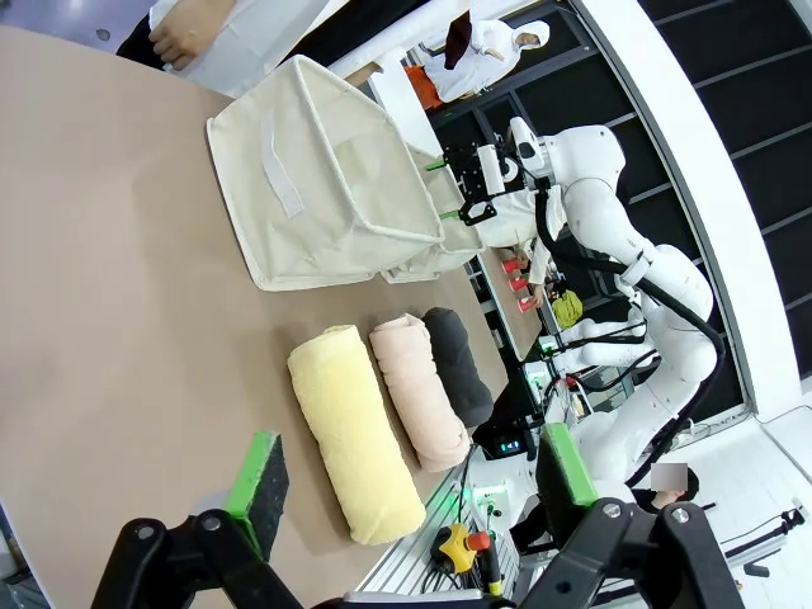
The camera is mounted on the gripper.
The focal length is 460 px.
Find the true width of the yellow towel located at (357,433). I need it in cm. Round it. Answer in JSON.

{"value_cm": 7}

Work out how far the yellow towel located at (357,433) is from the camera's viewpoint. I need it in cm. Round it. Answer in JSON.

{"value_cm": 42}

